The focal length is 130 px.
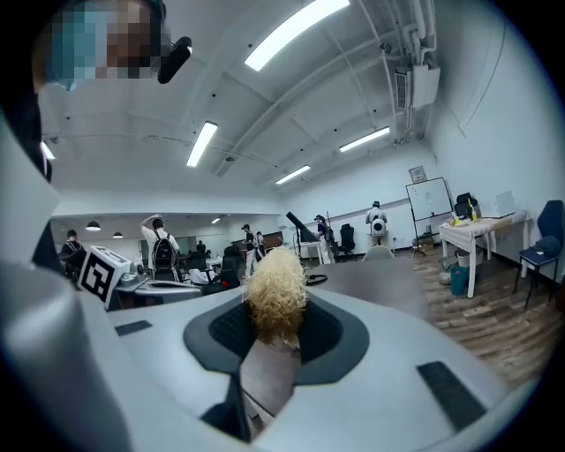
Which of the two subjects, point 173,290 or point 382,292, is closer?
point 173,290

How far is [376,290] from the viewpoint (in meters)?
0.531

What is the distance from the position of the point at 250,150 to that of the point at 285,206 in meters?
2.957

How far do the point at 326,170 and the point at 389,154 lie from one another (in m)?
2.159

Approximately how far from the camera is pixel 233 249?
2.504 meters

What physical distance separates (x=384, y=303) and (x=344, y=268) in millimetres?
610

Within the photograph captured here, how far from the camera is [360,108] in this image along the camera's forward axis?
216.6 cm

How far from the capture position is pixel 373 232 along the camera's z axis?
2.724 m

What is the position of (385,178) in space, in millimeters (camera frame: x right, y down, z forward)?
(3114, -1298, 3281)

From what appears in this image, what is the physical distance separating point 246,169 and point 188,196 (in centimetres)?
200.7

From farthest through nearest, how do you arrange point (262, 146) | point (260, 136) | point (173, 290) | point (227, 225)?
1. point (227, 225)
2. point (262, 146)
3. point (260, 136)
4. point (173, 290)

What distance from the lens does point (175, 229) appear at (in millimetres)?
4617

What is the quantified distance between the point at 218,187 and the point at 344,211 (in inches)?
164.89

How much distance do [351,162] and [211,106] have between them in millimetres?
4225

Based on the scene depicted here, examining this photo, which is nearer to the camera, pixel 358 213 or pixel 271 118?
pixel 271 118

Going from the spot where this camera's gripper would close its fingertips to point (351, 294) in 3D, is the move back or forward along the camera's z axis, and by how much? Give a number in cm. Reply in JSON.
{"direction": "forward", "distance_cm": 46.2}

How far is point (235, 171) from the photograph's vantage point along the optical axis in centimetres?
410.7

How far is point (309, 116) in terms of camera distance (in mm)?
2461

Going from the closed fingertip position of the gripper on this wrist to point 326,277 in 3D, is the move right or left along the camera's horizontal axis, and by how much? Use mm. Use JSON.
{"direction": "right", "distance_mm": 324}

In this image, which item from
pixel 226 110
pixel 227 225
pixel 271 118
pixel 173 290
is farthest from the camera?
pixel 227 225

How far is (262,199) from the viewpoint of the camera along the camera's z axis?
5.071m

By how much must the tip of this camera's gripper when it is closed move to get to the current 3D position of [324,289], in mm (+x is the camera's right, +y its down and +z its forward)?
(260, 345, 608)

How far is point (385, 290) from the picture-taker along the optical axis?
0.499 m

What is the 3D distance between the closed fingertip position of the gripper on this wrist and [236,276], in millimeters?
2388

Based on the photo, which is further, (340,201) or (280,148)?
(340,201)

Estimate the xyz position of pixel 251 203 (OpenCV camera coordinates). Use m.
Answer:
(-1.095, -0.662, 4.648)

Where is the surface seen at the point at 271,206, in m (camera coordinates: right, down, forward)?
(-0.415, -0.641, 5.311)
